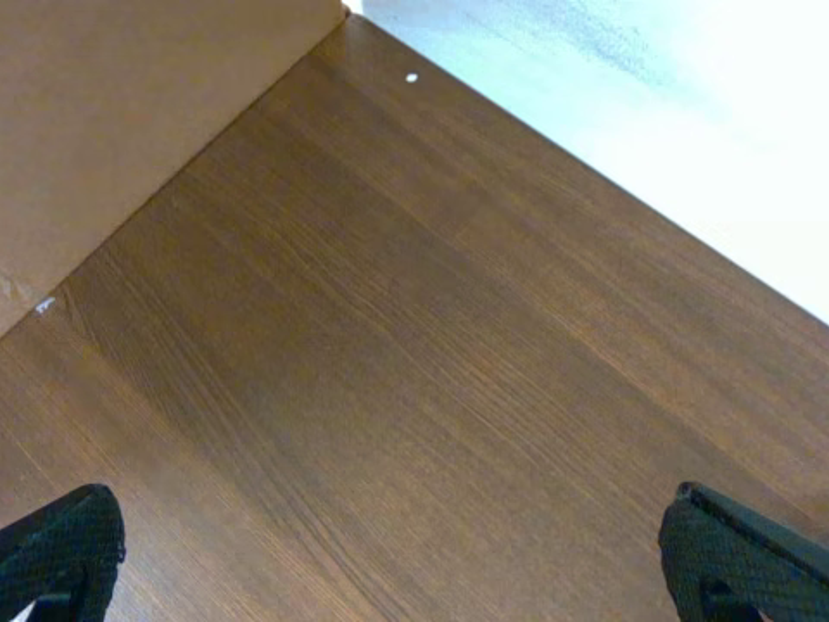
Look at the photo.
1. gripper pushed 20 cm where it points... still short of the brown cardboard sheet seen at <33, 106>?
Yes.
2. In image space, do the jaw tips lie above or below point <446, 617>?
Above.
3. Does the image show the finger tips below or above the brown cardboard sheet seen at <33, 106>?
Below.
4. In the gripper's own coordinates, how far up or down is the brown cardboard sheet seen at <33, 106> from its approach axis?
Up 3.1 cm.
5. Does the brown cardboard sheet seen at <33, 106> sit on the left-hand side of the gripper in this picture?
Yes.
